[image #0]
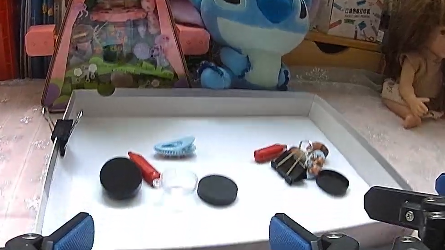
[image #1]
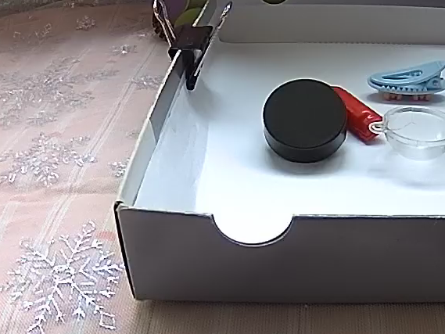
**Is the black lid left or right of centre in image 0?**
left

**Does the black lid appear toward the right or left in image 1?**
right

